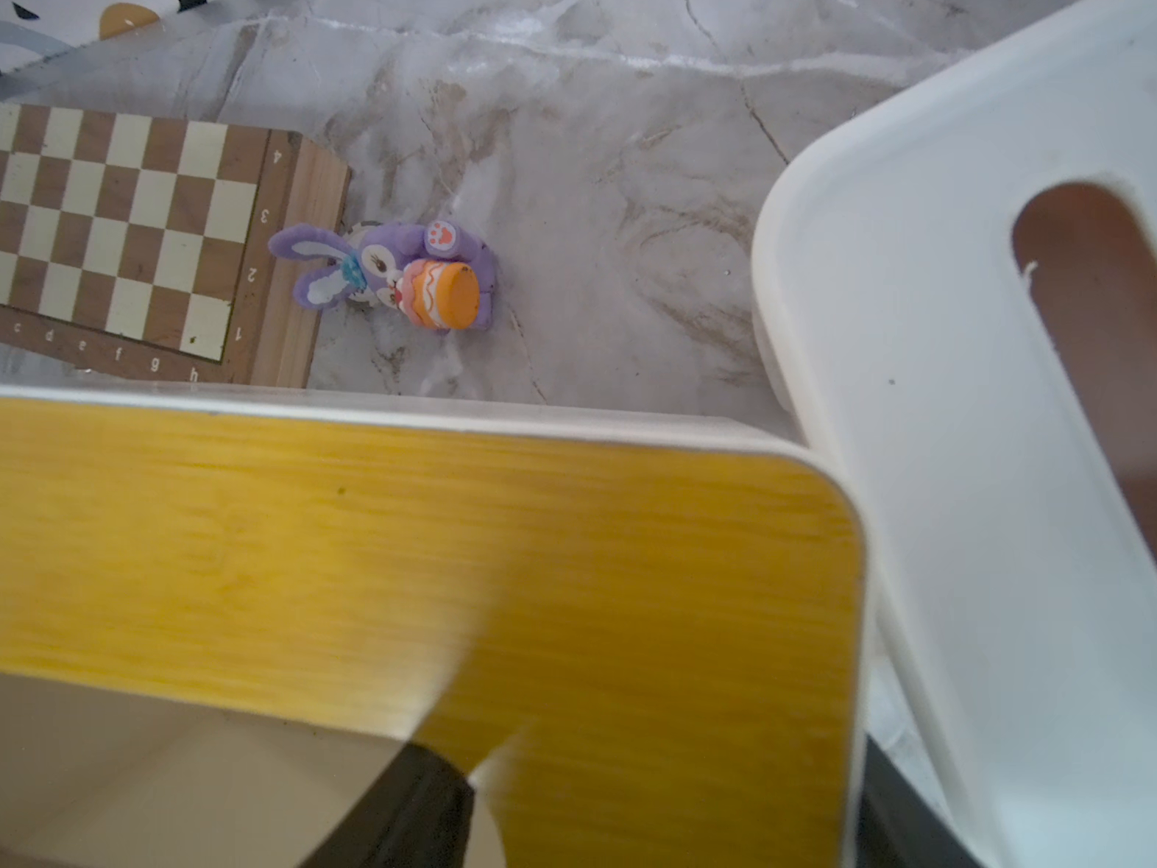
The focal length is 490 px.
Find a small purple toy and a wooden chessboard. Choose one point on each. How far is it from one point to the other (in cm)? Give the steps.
Small purple toy: pixel (424, 271), depth ≈ 18.8 cm
Wooden chessboard: pixel (115, 219), depth ≈ 24.3 cm
Gap in the image plane ≈ 18.1 cm
Depth gap = 24.3 - 18.8 = 5.5 cm
Distance = sqrt(gap in the image plane^2 + depth gap^2) = sqrt(18.1^2 + 5.5^2) = 18.9 cm
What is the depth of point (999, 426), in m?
0.098
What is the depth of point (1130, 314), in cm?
9.7
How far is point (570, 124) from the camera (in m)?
0.220
